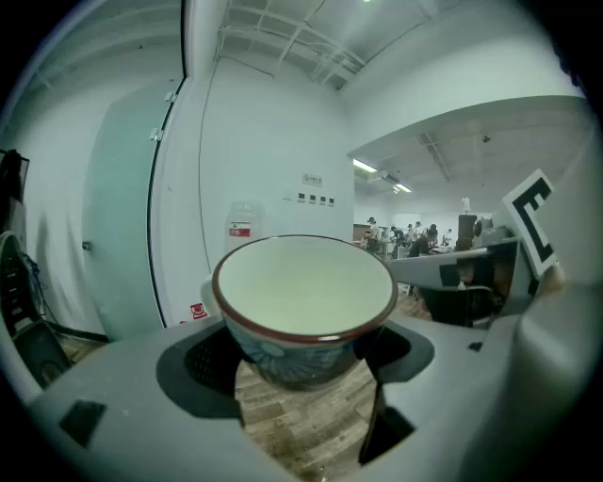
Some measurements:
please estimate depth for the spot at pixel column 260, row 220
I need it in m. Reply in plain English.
From the viewpoint of this photo, the spot at pixel column 260, row 220 is 1.003 m away.
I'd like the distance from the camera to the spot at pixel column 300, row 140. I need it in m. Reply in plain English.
From where the picture was taken, the spot at pixel column 300, row 140 is about 1.307 m away.
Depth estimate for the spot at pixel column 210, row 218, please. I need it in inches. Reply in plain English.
Along the camera's viewing axis, the spot at pixel column 210, row 218 is 39.4 in out.
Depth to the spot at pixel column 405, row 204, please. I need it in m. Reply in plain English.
The camera sees the spot at pixel column 405, row 204 at a depth of 5.319 m.
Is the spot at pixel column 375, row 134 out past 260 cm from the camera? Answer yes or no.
no
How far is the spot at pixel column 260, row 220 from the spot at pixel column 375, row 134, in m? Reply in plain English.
From the spot at pixel column 260, row 220 to the spot at pixel column 375, row 134 it is 1.522 m.
